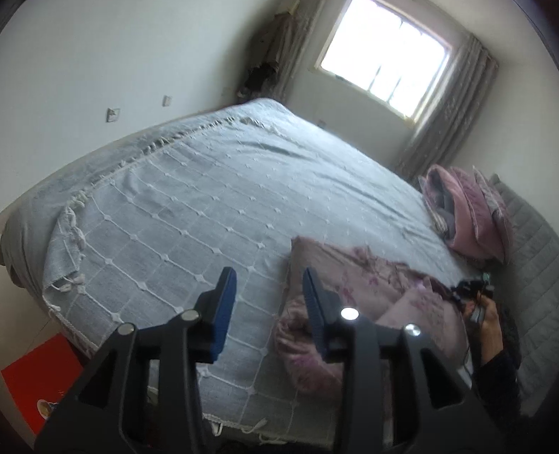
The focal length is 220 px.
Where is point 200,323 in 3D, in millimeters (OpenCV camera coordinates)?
(-31, 38, 76)

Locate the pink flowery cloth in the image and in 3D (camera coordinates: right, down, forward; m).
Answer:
(385, 280), at (0.269, 0.135, 0.498)

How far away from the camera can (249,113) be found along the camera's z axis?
1007mm

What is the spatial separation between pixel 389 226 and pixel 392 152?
1.987 metres

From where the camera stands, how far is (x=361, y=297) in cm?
41.1

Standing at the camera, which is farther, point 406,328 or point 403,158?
point 403,158

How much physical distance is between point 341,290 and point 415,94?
272.2cm

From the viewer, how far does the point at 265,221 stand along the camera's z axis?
1.634 feet

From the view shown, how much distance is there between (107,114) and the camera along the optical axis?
0.768m

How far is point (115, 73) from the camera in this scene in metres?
0.641

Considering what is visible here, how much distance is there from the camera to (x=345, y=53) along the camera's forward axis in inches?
71.74

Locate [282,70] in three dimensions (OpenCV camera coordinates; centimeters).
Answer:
(5.2, -165.7, 188.4)

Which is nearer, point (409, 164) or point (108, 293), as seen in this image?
point (108, 293)

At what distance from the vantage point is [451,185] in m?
1.059

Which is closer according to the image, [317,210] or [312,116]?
[317,210]

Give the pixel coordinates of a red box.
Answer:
(32,379)

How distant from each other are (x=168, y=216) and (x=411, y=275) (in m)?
0.662

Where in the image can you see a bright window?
(381,52)

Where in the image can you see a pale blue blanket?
[214,216]

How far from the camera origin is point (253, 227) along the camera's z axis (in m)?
0.469

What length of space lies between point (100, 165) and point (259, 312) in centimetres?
44.9

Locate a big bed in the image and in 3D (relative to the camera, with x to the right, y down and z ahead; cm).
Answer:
(193, 194), at (-19.1, -7.2, 45.5)
